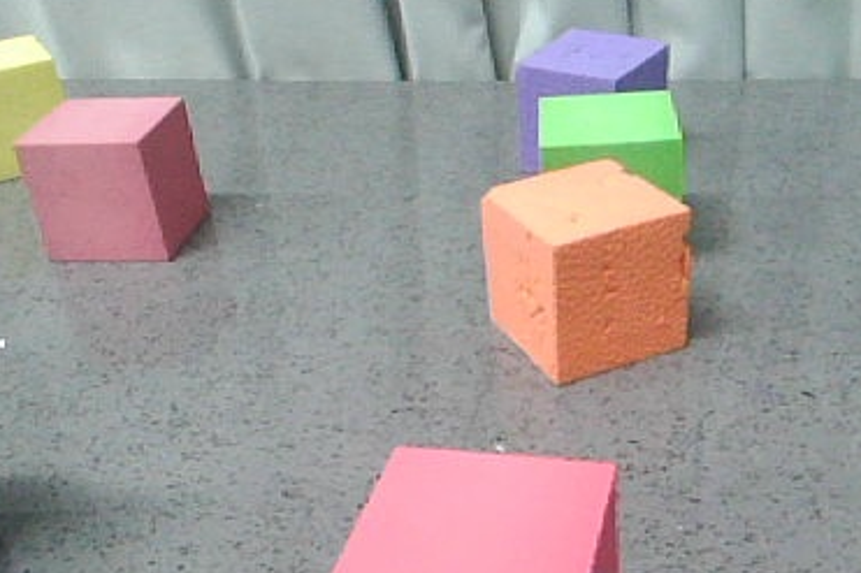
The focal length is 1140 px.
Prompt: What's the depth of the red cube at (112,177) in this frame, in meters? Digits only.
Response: 0.529

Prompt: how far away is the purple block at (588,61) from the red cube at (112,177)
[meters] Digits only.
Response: 0.239

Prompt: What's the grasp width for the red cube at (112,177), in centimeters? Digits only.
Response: 8.1

